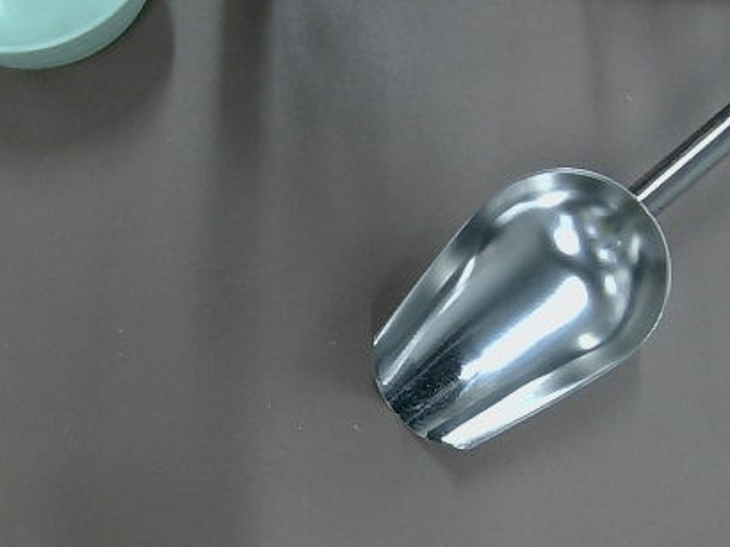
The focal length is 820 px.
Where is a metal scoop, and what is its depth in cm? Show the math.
Location: (543, 294)
Edges: (530, 178), (662, 310)
Size in the image = √((662 − 530)² + (310 − 178)²) = 187 px
Physical size ≈ 8.6 cm
Distance = focal length × physical size ÷ size in the image = 820 × 8.6 ÷ 187 = 37.7 cm
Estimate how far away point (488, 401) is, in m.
0.389
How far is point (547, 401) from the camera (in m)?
0.385
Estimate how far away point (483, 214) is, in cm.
38.7
